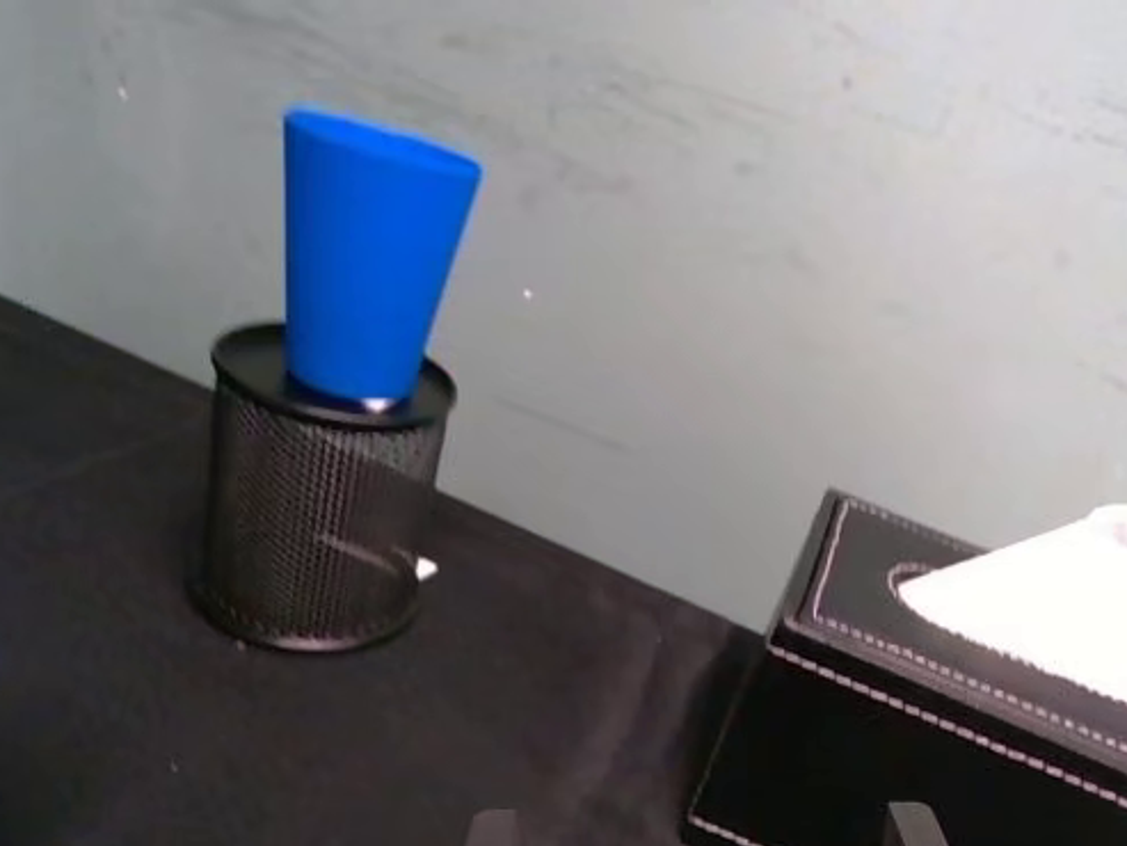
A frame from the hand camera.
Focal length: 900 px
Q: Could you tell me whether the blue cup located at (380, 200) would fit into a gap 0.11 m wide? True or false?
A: true
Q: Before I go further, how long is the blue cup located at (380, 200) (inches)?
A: approximately 3.7 in
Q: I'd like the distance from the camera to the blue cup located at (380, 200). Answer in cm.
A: approximately 26.8 cm
